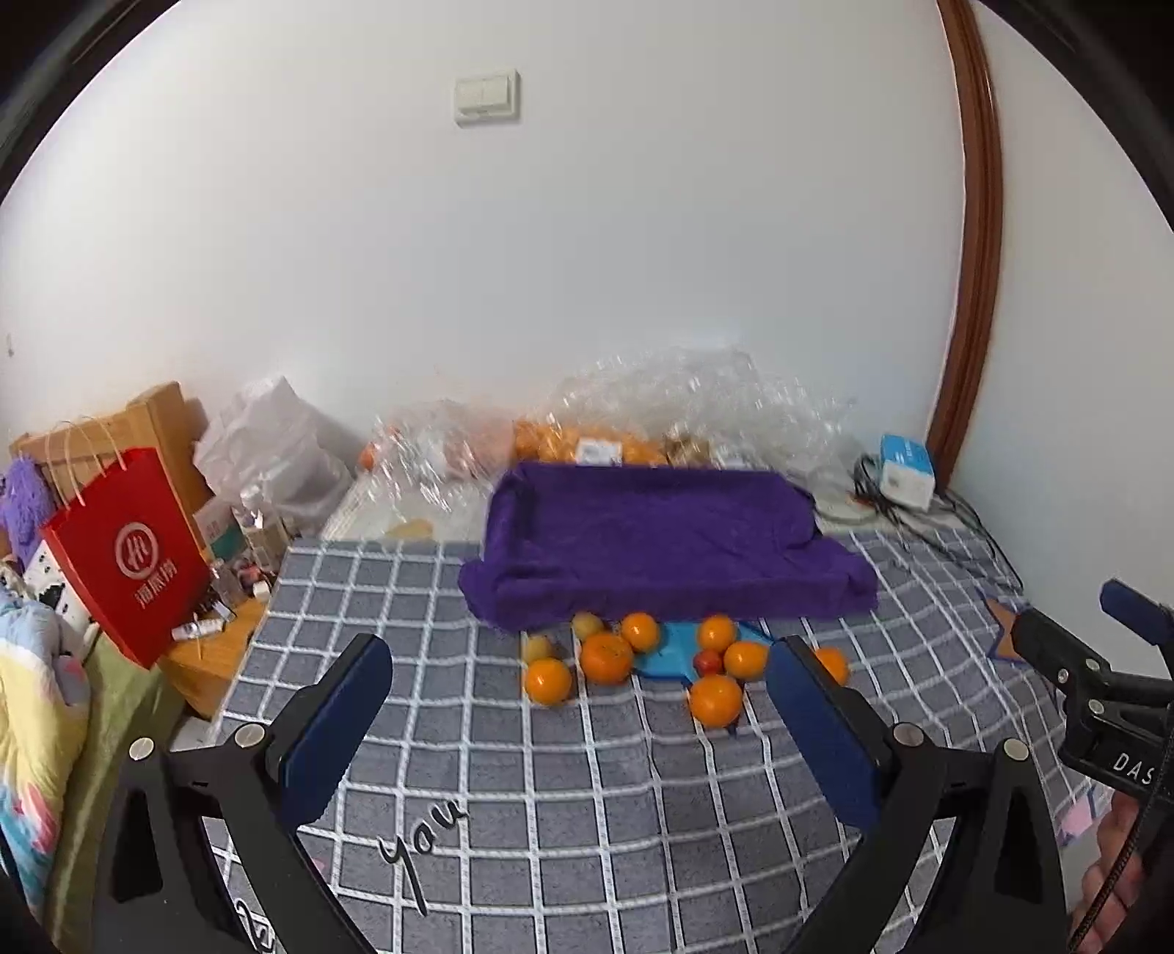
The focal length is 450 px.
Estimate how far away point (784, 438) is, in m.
0.594
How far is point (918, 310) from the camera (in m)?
0.539
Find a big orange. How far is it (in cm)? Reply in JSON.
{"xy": [715, 634], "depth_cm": 33.6}
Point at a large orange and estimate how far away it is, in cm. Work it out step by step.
Position in the image: (605, 654)
Endpoints: (579, 658), (633, 658)
Apparent size = 633 - 579 = 54 px
Real size ≈ 4.0 cm
Distance from the camera = focal length · real size / apparent size = 450 · 4.0 / 54 = 33.3 cm
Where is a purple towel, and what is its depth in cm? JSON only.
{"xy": [609, 541], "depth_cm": 45.7}
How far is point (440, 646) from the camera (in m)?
0.343
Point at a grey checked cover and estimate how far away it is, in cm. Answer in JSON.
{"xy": [596, 823], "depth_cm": 22.7}
